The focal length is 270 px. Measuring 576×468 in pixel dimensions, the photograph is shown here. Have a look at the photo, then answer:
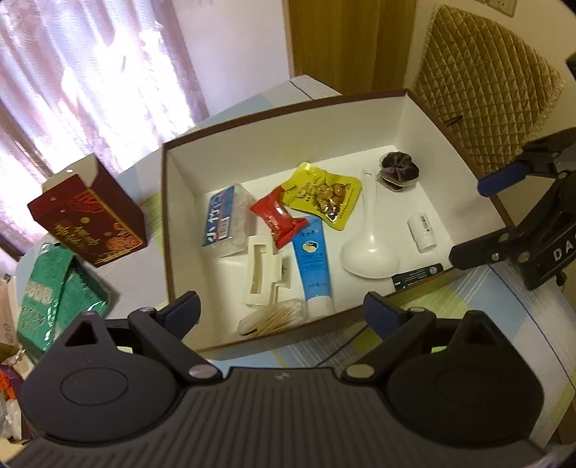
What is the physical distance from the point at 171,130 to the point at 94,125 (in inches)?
17.71

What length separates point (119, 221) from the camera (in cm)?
29.5

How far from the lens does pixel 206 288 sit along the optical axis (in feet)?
0.998

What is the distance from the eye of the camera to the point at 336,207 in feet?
1.142

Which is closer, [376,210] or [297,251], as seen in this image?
[297,251]

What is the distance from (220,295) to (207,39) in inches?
36.38

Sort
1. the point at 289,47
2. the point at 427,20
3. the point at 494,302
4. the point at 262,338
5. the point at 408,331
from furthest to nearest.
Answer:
the point at 427,20 → the point at 289,47 → the point at 494,302 → the point at 262,338 → the point at 408,331

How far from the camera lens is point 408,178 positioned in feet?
1.095

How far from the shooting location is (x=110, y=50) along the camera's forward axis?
0.784 meters

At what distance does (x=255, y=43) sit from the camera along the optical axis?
56.9 centimetres

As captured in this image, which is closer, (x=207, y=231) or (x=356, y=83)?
(x=207, y=231)

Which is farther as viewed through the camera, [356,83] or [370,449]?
[356,83]

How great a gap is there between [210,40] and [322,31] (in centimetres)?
50.6

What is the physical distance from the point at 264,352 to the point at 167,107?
1.332 m

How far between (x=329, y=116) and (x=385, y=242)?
0.178 metres

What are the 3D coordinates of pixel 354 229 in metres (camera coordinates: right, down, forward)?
(0.095, 0.000, 0.343)

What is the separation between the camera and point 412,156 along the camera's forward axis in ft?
1.196

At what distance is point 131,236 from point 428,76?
2.828 feet

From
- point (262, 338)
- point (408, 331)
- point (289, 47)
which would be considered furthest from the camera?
point (289, 47)

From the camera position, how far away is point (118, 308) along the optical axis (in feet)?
1.038

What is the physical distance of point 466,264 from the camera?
143 mm

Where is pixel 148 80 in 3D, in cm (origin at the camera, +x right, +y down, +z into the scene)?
(-63.4, -70.8, 101.9)

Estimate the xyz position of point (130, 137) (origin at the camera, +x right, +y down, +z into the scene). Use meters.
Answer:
(-0.800, -0.485, 1.199)
